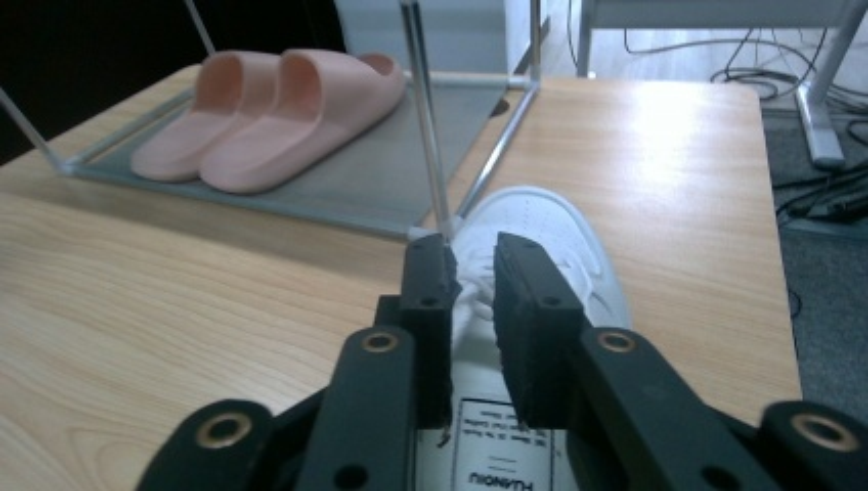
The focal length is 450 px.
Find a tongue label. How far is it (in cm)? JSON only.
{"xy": [504, 453], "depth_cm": 15.8}
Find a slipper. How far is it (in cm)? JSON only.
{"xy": [338, 88], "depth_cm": 43.2}
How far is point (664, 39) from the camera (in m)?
2.006
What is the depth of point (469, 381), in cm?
17.2
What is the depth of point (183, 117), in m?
0.490
